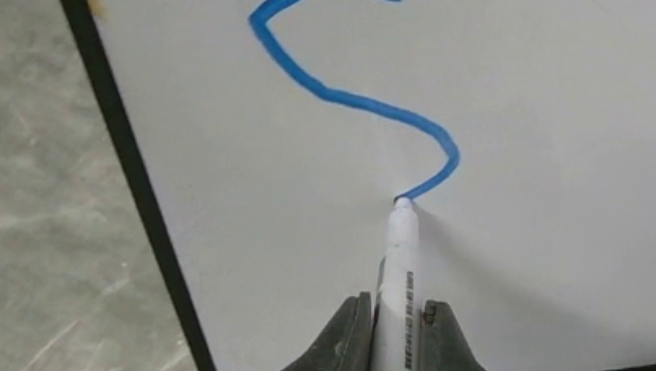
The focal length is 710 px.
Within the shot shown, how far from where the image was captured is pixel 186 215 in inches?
7.48

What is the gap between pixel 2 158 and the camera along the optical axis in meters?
0.297

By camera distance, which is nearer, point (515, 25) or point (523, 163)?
point (515, 25)

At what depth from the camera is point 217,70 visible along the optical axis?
166 millimetres

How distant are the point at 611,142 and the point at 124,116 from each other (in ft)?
0.389

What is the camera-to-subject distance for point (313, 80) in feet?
0.545

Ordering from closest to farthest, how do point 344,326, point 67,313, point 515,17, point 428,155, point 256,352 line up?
point 344,326 → point 515,17 → point 428,155 → point 256,352 → point 67,313

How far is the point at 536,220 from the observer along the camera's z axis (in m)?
0.188

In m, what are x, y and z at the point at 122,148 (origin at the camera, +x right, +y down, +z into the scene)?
(-0.048, -0.008, 0.178)

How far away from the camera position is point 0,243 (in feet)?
0.939

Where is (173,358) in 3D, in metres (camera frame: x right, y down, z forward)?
(-0.056, 0.064, 0.267)

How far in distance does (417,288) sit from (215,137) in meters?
0.063

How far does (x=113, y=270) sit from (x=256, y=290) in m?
0.096

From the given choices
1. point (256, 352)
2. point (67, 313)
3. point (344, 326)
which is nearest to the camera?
point (344, 326)

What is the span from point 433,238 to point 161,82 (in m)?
0.080

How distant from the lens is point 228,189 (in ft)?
0.606

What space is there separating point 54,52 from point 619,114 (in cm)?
23.3

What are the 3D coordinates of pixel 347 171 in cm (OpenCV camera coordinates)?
(0.5, -0.3, 18.1)

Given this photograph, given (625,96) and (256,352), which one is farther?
(256,352)

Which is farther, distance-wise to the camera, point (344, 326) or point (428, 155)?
point (428, 155)

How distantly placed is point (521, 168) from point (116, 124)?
0.099m

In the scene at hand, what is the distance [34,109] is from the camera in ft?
0.990

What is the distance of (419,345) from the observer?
0.121m
